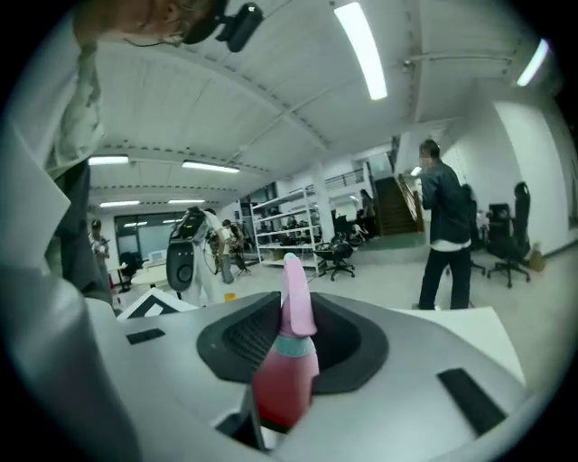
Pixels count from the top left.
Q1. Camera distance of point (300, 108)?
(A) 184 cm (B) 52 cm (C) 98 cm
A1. A

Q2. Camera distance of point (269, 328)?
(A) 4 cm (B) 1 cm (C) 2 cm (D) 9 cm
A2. D

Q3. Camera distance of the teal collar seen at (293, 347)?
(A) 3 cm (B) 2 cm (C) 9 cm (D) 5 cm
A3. C

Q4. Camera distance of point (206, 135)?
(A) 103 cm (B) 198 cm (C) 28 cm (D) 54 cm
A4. B

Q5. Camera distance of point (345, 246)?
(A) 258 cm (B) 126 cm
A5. A

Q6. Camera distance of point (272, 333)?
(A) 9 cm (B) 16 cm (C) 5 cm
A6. A

